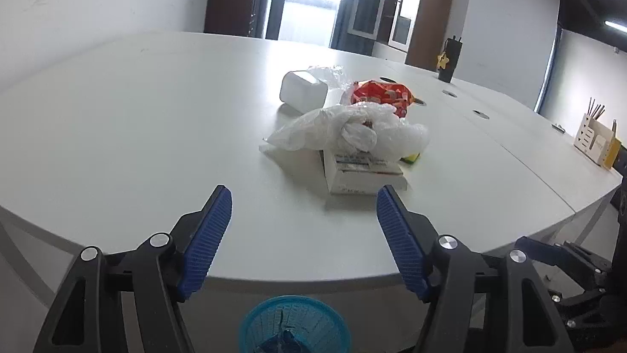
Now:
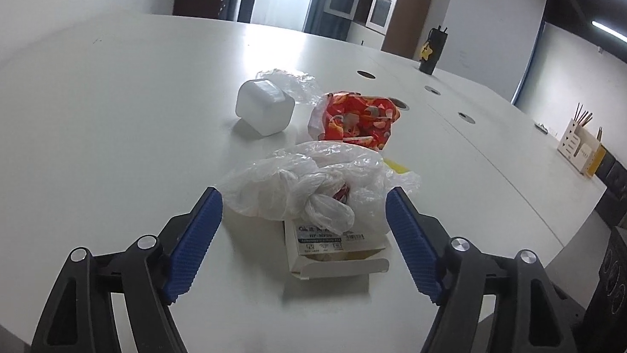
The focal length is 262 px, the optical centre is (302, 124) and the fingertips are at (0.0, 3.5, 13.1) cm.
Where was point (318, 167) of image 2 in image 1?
[349, 108]
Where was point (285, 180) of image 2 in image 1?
[326, 116]
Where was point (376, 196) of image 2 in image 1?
[392, 126]
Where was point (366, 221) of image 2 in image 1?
[386, 144]
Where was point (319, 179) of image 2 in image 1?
[350, 113]
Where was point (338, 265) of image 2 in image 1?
[368, 177]
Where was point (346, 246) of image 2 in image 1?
[372, 168]
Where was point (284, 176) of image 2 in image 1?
[325, 113]
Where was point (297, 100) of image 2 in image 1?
[330, 87]
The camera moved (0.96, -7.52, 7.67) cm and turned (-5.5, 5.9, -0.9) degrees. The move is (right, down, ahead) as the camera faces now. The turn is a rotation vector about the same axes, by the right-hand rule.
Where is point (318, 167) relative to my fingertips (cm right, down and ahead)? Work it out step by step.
Match in image 1: (349, 108)
Lens distortion: small
With the camera's turn undone = (349, 108) rotated by (5.5, -5.9, 0.9) degrees = (322, 83)
Disparity in y = 83 - 167 = -84 px
Pixels from centre = 83 - 124 = -41 px
Depth = (focal length * move down - pixels from centre * move ahead) / disparity = (262 * (-7.52) - (-41) * 7.67) / (-84) = (-1970.24 - (-314.47)) / (-84) = -1655.77 / (-84) = 19.7 cm
Right of the camera = (x - centre x) * depth / focal length = (318 - 302) * 19.7 / 262 = 1.2 cm
Down from the camera = (y - centre y) * depth / focal length = (167 - 124) * 19.7 / 262 = 3.2 cm
From the fingertips = (right, down, depth) - fingertips = (1.2, 3.2, 19.7) - (0.0, 3.5, 13.1) = (1.2, -0.3, 6.6) cm
Between the fingers? no
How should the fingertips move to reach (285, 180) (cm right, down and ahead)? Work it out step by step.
Match in image 1: (326, 116)
Lens distortion: small
With the camera's turn undone = (326, 116) rotated by (5.5, -5.9, 0.9) degrees = (299, 91)
Disparity in y = 91 - 180 = -89 px
Pixels from centre = 91 - 124 = -33 px
Depth = (focal length * move down - pixels from centre * move ahead) / disparity = (262 * (-7.52) - (-33) * 7.67) / (-89) = (-1970.24 - (-253.11)) / (-89) = -1717.13 / (-89) = 19.3 cm
Right of the camera = (x - centre x) * depth / focal length = (285 - 302) * 19.3 / 262 = -1.3 cm
Down from the camera = (y - centre y) * depth / focal length = (180 - 124) * 19.3 / 262 = 4.1 cm
From the fingertips = (right, down, depth) - fingertips = (-1.3, 4.1, 19.3) - (0.0, 3.5, 13.1) = (-1.3, 0.6, 6.2) cm
Between the fingers? no
